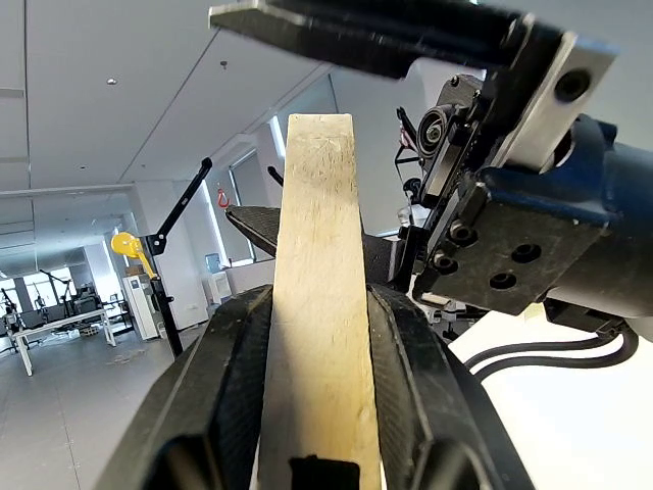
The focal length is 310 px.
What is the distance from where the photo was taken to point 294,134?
0.125 meters

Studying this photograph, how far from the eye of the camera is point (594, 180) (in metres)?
0.079

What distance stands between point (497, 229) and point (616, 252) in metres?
0.039

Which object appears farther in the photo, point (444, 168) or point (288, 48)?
point (444, 168)

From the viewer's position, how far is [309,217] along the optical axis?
0.338ft

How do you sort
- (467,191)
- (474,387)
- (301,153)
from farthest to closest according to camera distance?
(301,153) > (467,191) > (474,387)

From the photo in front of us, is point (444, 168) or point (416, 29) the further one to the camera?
point (444, 168)

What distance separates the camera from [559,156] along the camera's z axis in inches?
3.25

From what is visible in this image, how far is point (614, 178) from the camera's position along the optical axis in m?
0.083

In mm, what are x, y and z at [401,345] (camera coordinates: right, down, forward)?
(15, 16, 62)

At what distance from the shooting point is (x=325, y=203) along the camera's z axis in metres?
0.106

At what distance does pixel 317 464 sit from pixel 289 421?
0.011 m

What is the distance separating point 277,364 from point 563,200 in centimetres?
8.0

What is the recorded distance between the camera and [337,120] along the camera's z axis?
0.432 feet

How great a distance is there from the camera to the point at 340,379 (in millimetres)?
77

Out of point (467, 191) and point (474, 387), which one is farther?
point (467, 191)

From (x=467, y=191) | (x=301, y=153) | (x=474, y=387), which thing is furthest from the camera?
(x=301, y=153)

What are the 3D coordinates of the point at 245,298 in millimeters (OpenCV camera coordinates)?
(-21, 8, 80)

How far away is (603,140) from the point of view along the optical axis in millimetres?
84

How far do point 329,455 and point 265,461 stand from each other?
0.045 feet

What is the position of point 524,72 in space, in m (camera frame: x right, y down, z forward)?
(0.048, -0.047, 0.075)

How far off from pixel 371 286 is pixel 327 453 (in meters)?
0.044

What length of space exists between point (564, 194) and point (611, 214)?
0.013 m
